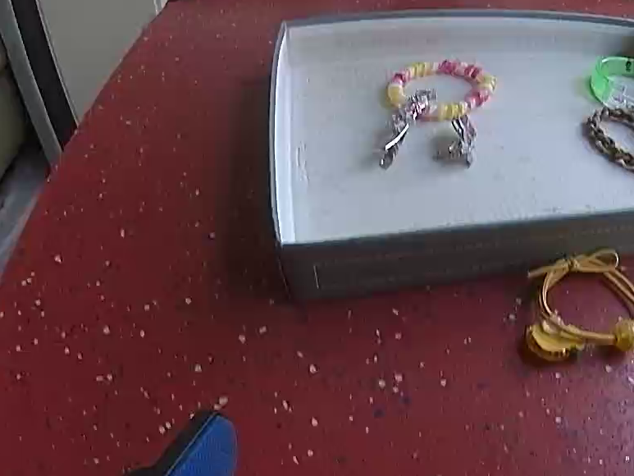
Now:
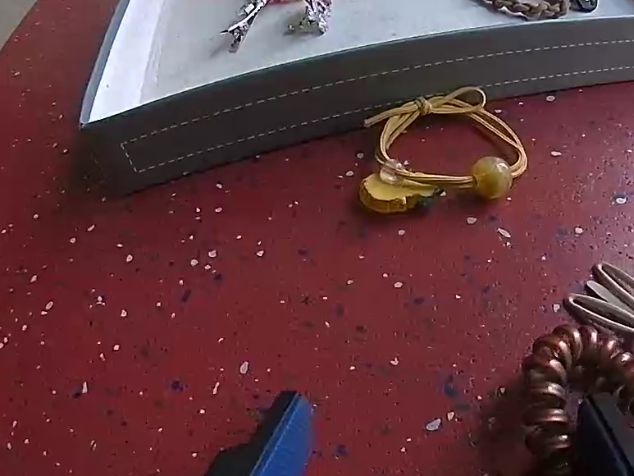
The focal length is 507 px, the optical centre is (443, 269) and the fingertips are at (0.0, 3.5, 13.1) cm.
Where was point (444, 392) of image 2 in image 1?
out of view
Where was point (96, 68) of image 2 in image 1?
[271, 174]
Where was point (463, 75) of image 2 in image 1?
[605, 241]
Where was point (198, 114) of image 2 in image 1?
[388, 252]
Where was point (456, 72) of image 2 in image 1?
[601, 239]
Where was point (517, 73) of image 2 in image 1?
out of view
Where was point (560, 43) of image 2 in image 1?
out of view
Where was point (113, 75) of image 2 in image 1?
[279, 178]
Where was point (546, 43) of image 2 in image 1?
out of view
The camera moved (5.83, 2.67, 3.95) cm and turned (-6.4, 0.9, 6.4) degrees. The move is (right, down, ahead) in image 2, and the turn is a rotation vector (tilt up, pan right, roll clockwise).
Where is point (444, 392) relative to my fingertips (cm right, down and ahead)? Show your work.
Same point in image 1: out of view, so can't triangulate
Depth ≈ 13.0 cm
Right of the camera = (x - centre x) · depth / focal length = (444 - 443) · 13.0 / 507 = 0.0 cm
Down from the camera = (y - centre y) · depth / focal length = (392 - 269) · 13.0 / 507 = 3.2 cm
From the fingertips = (right, down, depth) - fingertips = (0.0, 3.2, 13.0) - (0.0, 3.5, 13.1) = (0.0, -0.3, -0.1) cm
Between the fingers? yes
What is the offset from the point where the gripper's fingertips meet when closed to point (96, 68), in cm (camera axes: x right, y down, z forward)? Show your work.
Same point in image 1: (271, 174)
Lens distortion: too large to triangulate
Depth ≈ 15.4 cm
Right of the camera ≈ -13.7 cm
Down from the camera ≈ -7.9 cm
From the fingertips = (right, down, depth) - fingertips = (-13.7, -7.9, 15.4) - (0.0, 3.5, 13.1) = (-13.7, -11.4, 2.3) cm
Between the fingers? no
